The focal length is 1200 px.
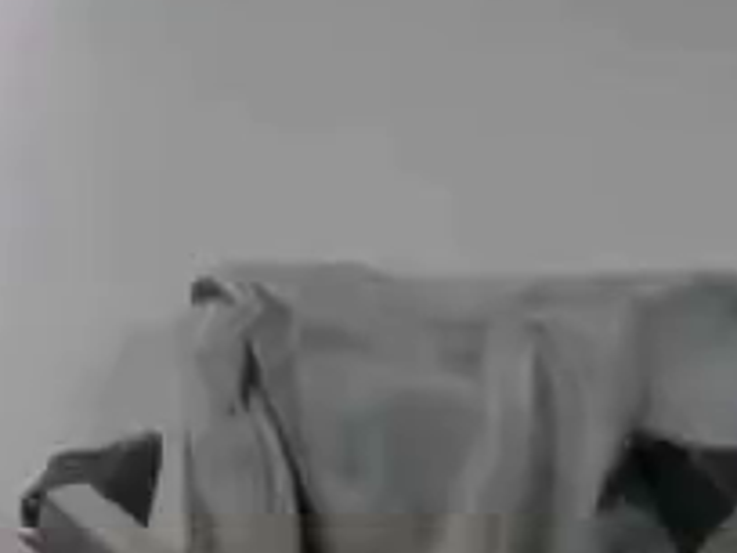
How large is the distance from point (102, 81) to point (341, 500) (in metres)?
0.208

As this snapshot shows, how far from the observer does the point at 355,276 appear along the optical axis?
297 millimetres

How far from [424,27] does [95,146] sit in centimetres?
15.6

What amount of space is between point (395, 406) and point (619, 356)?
2.22 inches

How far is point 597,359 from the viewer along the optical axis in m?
0.275

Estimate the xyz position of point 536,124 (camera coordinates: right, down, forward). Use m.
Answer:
(0.057, -0.052, 0.406)

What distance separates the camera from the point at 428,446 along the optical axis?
0.820 feet

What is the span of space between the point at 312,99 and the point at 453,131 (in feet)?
0.160

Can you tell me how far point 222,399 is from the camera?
0.829 ft

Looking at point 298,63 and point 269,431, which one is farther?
point 298,63

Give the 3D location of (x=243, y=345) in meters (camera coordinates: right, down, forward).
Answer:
(-0.028, 0.015, 0.264)

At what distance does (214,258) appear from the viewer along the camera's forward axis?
31.9 cm

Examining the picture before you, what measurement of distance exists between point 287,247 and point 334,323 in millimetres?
53

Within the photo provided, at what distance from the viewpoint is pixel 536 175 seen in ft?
1.240

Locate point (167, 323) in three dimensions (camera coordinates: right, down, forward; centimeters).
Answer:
(-4.9, 1.1, 29.4)

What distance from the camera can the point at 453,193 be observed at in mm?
361

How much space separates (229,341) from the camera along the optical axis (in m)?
0.264

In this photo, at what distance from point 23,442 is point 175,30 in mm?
211

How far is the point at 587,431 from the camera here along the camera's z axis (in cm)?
25.6
